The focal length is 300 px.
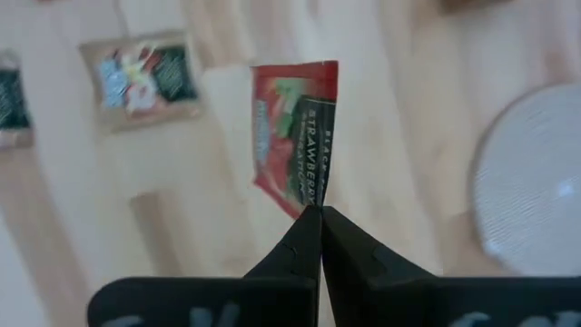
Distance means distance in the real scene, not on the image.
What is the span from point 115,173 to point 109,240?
0.177 ft

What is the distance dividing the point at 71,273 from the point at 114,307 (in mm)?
259

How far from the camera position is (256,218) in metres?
0.252

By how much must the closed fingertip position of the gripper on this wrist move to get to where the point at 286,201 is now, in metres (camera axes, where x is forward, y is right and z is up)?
(0.023, -0.013, 0.003)

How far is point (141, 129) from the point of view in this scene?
9.03 inches

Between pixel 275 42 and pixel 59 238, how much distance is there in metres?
0.231

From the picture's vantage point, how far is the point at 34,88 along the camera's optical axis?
0.707 ft

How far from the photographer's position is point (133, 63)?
21.9 cm

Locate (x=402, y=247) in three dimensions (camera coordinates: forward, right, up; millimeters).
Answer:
(276, 103, -77)

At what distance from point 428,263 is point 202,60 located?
0.893ft

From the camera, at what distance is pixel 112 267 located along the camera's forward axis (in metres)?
0.237

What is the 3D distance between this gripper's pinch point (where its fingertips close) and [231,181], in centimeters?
14.9

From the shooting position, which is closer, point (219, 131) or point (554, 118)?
point (219, 131)

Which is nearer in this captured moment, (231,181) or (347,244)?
(347,244)

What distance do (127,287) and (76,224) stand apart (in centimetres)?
24.7

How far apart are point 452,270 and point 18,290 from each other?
1.228ft

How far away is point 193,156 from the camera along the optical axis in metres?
0.238

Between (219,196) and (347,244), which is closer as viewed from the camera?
(347,244)

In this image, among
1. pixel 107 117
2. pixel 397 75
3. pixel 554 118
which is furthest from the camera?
pixel 554 118

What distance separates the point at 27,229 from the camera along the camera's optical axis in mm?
225

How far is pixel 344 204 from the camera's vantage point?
263 mm

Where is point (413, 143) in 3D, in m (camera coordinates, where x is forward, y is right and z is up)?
(0.266, 0.110, 0.020)

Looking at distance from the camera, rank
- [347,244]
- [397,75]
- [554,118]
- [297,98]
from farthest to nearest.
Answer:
[554,118], [397,75], [297,98], [347,244]

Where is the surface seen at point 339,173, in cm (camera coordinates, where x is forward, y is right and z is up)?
(25.9, 4.2, -0.7)

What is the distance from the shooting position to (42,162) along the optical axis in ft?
0.726

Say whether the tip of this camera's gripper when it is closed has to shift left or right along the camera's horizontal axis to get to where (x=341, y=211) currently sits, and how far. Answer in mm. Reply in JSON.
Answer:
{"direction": "right", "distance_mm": 34}

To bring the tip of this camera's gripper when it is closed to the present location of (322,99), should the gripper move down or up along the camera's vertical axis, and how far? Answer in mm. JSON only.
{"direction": "up", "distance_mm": 42}
